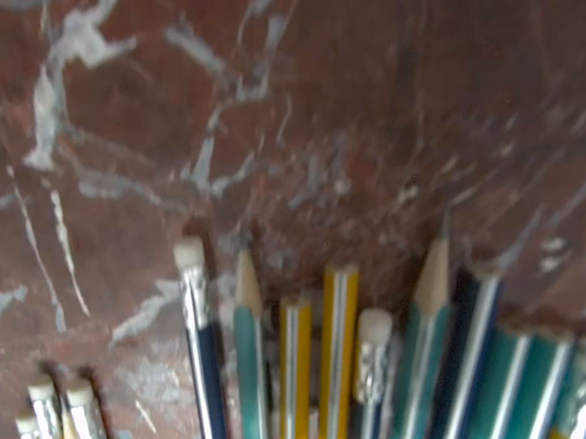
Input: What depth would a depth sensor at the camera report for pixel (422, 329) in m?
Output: I'd estimate 0.098 metres.
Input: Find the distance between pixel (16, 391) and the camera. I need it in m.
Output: Approximately 0.120 metres.
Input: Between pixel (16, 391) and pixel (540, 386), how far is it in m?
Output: That's roughly 0.140 metres.
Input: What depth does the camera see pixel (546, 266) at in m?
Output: Somewhere near 0.099 metres.
